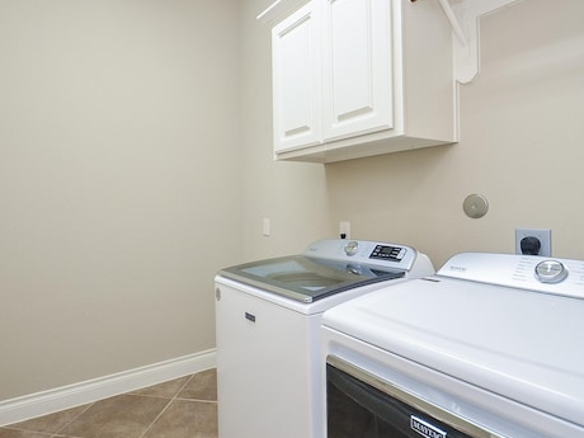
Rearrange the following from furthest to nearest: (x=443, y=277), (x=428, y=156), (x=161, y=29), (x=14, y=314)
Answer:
(x=161, y=29) → (x=14, y=314) → (x=428, y=156) → (x=443, y=277)

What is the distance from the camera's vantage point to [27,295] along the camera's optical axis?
1.99 meters

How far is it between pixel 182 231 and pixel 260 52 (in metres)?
1.42

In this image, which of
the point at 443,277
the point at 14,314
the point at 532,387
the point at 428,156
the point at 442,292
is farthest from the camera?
the point at 14,314

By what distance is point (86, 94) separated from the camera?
215 centimetres

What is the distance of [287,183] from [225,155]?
0.68 metres

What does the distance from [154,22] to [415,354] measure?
2.63 meters

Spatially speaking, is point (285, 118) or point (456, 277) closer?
point (456, 277)

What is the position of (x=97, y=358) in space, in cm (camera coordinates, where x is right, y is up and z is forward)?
(-126, -90, 222)

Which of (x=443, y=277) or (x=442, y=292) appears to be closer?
(x=442, y=292)

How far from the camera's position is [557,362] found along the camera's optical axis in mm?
621

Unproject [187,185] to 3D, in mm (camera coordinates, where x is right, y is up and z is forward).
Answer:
(-778, 244, 2565)

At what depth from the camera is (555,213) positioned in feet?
3.94

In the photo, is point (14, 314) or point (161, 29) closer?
point (14, 314)

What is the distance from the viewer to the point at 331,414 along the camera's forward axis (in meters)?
0.97

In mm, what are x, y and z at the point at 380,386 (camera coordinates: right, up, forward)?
(189, -366, 803)

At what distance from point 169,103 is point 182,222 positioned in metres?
0.86

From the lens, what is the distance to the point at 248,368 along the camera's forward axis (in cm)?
128

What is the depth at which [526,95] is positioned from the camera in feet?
4.09

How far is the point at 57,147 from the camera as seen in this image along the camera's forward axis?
6.77ft

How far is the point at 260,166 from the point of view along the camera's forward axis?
2.60 m

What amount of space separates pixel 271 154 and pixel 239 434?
1708mm

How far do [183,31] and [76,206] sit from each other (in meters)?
1.45
